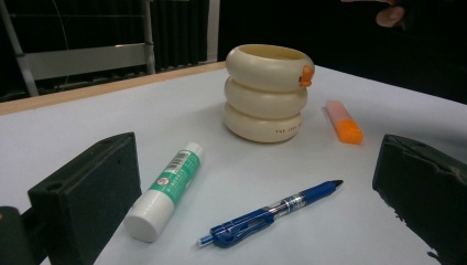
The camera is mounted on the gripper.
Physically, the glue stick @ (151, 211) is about 97 mm in length.
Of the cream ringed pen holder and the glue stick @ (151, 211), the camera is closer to the glue stick.
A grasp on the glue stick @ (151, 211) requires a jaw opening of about 23 mm.
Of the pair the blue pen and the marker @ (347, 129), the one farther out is the marker.
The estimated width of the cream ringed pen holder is 94 mm.
